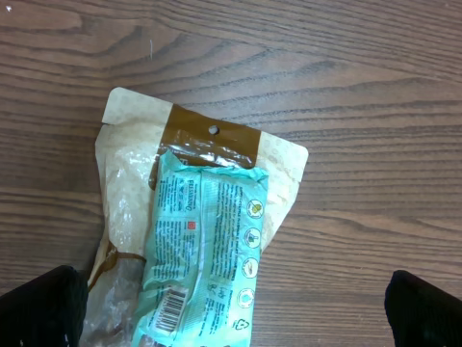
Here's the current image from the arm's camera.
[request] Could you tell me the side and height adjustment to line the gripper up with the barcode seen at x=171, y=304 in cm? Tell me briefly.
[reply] Approximately 3.7 cm to the left and 8.8 cm down.
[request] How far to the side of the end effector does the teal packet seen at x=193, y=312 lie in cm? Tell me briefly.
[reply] 2.3 cm to the left to line up with the teal packet seen at x=193, y=312.
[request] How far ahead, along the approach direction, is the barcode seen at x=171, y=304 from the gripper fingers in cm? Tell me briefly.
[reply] Close to 7.0 cm.
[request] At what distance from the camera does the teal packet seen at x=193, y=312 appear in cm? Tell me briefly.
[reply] I'd say 19.7 cm.
